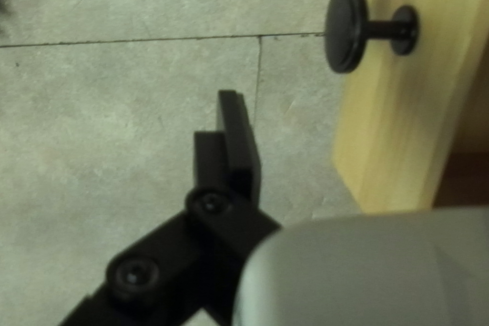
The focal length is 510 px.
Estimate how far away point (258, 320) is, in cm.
6.9
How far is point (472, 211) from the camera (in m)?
0.08
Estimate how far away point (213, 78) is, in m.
0.31
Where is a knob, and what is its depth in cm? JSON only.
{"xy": [351, 29], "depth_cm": 16.4}
